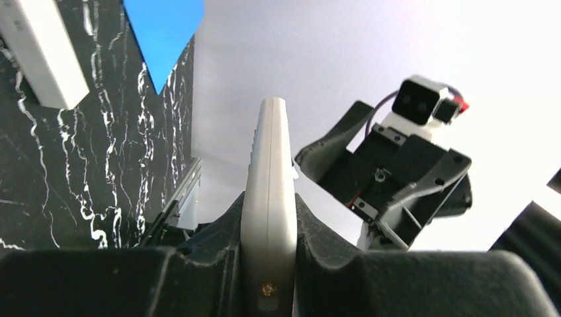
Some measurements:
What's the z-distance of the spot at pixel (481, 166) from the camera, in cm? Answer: about 74.7 cm
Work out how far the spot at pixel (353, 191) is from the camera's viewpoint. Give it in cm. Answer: about 29.0 cm
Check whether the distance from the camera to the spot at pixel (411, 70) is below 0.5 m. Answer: no
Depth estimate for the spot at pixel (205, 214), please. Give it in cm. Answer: about 90.4 cm
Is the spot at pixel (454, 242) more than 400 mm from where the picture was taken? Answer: yes
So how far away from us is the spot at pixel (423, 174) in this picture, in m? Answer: about 0.270 m
